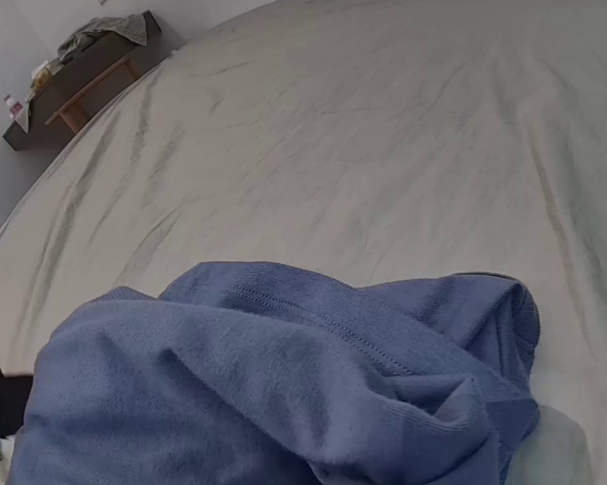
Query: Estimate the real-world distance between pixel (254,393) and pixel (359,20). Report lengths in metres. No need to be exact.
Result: They're about 0.60 m apart.
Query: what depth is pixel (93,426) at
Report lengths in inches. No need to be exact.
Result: Approximately 4 in.
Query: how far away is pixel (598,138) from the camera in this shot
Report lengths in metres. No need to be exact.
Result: Maybe 0.17 m.
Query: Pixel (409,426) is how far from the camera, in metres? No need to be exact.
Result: 0.06 m.
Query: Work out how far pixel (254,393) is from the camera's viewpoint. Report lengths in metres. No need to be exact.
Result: Around 0.08 m.
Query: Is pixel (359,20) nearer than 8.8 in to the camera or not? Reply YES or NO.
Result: NO.
